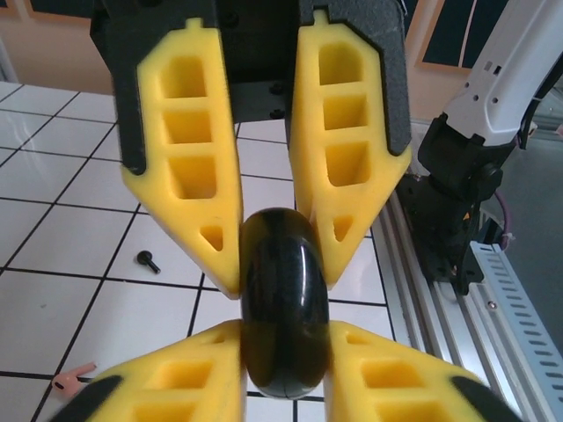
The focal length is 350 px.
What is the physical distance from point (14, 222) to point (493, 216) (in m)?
0.62

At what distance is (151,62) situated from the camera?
0.08 metres

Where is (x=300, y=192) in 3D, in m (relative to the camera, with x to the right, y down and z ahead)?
(0.006, -0.005, 0.094)

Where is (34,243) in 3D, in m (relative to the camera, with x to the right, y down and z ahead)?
(-0.269, 0.034, 0.378)

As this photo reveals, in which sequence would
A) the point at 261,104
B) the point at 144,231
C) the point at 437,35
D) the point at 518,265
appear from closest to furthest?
the point at 261,104 < the point at 144,231 < the point at 518,265 < the point at 437,35

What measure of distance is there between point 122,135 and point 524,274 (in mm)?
498

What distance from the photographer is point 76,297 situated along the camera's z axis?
0.34 metres

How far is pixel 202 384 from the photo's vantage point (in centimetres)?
6.9

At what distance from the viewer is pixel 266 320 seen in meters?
0.07

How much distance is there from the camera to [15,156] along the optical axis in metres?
0.48

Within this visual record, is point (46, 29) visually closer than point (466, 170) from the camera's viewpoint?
No

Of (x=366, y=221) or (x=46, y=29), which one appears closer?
(x=366, y=221)

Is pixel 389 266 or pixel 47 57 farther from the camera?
pixel 47 57

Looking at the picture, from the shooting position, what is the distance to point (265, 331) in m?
0.07

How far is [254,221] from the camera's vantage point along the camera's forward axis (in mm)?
84

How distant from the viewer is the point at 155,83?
8.0 cm

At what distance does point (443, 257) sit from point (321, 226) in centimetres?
39.4

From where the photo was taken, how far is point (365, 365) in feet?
0.23

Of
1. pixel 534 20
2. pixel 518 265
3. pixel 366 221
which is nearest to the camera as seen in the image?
pixel 366 221

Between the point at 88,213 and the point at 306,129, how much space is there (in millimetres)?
414

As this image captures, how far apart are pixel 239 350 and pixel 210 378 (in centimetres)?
1.4

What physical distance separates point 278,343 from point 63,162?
52.2 cm

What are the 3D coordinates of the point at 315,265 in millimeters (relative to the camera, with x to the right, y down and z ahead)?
(8, 12, 76)
